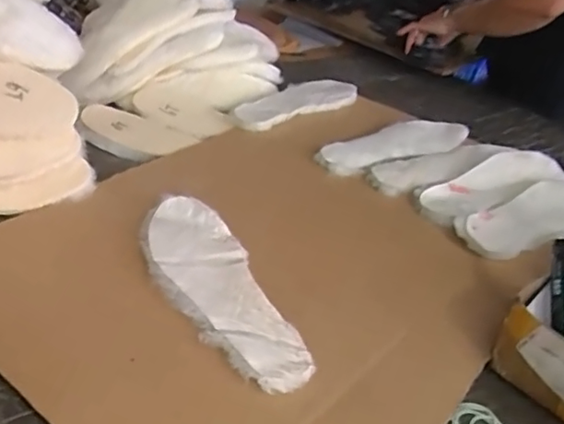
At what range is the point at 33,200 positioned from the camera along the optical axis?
0.689 metres

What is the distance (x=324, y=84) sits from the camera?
1.067 metres

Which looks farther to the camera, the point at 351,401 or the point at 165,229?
the point at 165,229

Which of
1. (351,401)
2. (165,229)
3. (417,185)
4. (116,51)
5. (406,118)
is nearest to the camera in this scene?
(351,401)

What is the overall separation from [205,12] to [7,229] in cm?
52.7

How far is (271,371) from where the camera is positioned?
508mm

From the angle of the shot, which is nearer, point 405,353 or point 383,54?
point 405,353

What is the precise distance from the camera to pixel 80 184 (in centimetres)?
70.9

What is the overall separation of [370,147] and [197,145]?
26.5 centimetres

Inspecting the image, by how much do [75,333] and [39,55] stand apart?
360 millimetres

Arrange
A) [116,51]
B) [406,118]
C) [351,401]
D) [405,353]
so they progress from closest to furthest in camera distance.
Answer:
[351,401], [405,353], [116,51], [406,118]

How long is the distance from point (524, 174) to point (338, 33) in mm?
739

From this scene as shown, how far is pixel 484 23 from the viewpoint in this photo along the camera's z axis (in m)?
1.125

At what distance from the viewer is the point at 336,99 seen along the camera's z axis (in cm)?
101.5

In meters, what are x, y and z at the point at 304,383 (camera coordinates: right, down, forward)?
(0.020, 0.155, 0.518)

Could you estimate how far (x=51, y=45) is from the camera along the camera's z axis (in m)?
0.705

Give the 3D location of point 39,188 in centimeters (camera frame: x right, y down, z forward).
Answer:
(-29.0, -2.8, 68.7)

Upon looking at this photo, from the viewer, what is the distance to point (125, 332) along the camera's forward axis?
1.771 feet

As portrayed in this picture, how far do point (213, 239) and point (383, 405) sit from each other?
261 millimetres

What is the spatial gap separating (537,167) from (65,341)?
2.287ft

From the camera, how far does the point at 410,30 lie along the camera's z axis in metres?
1.252

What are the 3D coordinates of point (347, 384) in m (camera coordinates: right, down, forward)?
(0.061, 0.160, 0.532)

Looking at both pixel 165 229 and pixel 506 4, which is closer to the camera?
pixel 165 229
